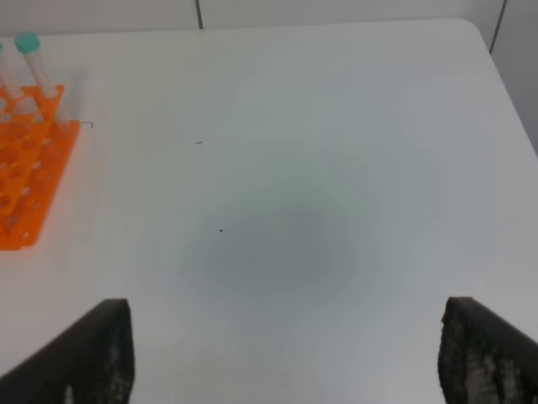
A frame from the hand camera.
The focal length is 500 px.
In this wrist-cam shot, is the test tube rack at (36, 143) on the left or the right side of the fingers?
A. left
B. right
A
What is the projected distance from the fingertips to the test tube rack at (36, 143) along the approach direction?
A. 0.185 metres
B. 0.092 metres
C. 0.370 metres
C
